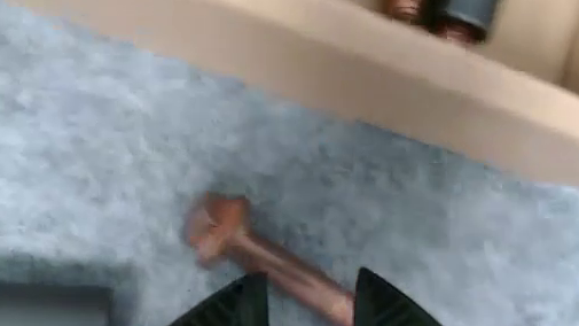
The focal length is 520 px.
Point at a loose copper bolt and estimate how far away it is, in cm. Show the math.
Position in the image: (244, 247)
Opposite edges: (188, 215), (340, 284)
Size in pixels = sqrt((340 - 188)^2 + (284 - 215)^2) = 167 px
Actual size: about 4.5 cm
Distance from the camera = focal length * actual size / size in pixels = 520 * 4.5 / 167 = 14.0 cm
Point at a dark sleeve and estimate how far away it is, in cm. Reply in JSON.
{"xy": [26, 324], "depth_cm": 11.3}
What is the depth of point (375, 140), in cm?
14.6
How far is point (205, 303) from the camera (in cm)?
11.6
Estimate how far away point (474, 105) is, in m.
0.082
